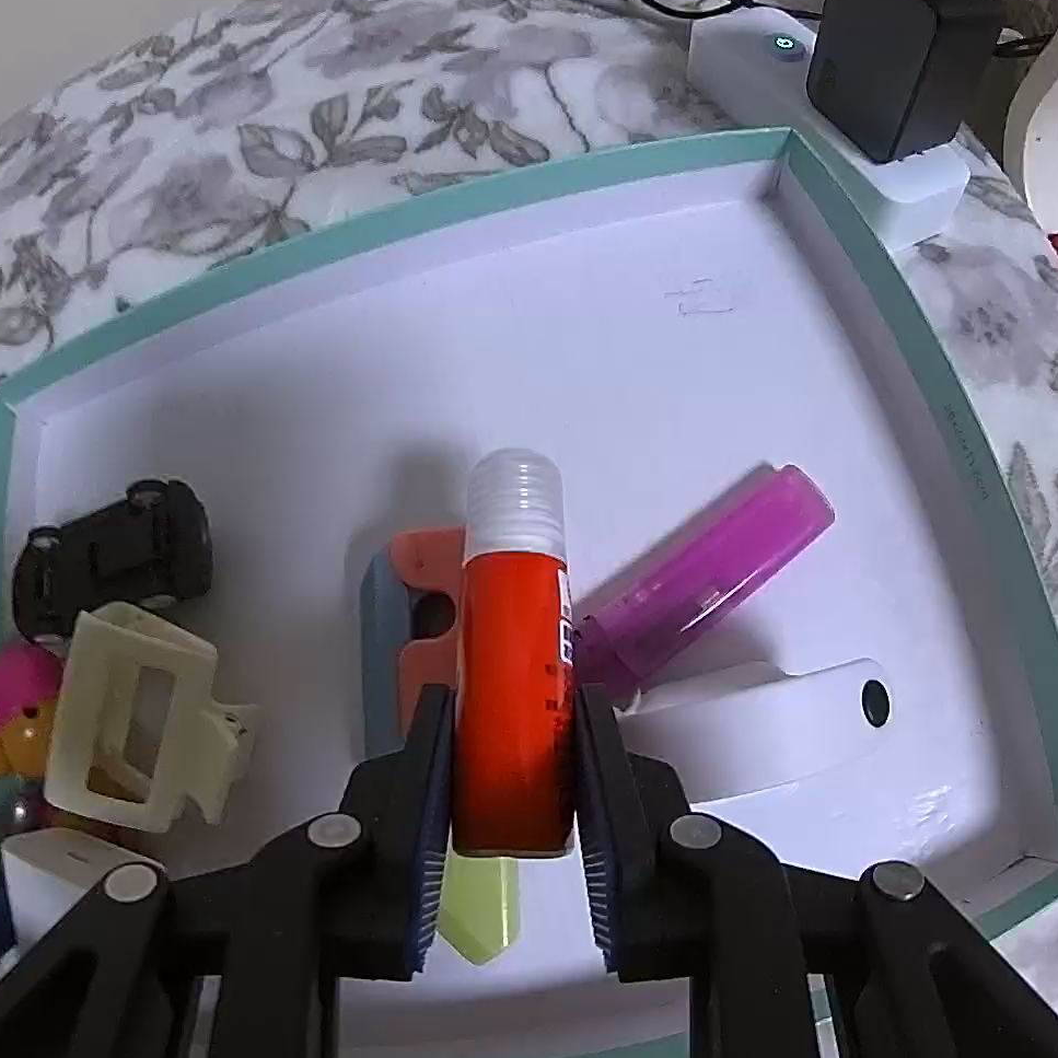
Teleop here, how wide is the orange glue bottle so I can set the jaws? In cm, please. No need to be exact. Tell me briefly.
About 2 centimeters.
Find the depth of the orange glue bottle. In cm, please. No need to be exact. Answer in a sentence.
I'd say 11 centimeters.
